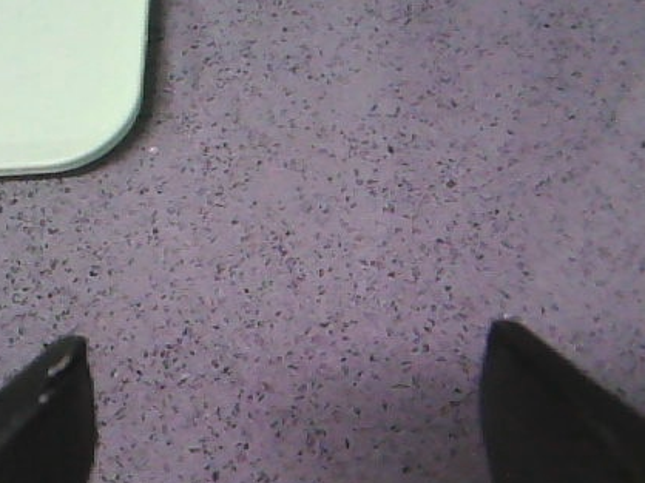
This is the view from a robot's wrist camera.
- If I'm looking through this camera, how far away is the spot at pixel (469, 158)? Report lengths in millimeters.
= 295
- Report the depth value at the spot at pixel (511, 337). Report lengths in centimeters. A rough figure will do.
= 11
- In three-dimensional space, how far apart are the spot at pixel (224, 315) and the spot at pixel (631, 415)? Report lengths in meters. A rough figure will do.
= 0.20
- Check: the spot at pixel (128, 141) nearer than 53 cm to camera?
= Yep.
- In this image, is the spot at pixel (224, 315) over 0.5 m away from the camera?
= Nope.
